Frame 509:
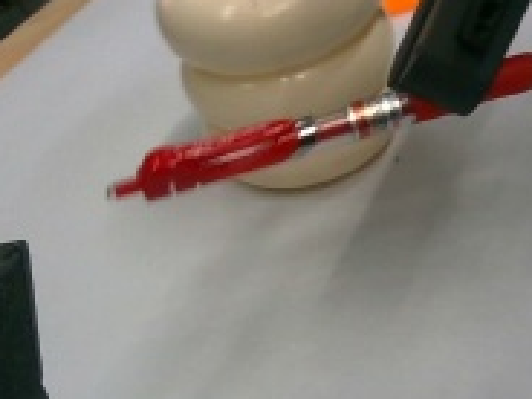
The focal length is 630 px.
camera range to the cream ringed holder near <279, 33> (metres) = 0.25
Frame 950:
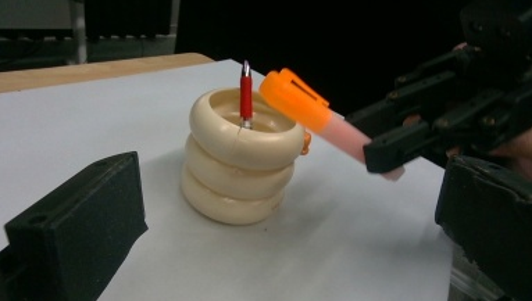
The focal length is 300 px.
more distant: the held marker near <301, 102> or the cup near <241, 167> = cup
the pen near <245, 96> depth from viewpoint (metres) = 0.28
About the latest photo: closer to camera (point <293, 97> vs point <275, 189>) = point <293, 97>
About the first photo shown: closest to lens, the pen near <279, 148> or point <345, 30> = pen near <279, 148>
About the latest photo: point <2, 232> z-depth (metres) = 0.21
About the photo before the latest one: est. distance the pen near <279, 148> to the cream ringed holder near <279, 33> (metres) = 0.08
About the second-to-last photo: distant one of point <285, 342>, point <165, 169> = point <285, 342>
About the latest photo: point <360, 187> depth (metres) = 0.39
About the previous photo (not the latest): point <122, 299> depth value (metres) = 0.29
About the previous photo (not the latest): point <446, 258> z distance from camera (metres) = 0.26
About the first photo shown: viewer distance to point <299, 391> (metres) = 0.23
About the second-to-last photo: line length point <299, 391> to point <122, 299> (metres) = 0.10
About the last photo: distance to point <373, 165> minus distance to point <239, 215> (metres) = -0.08
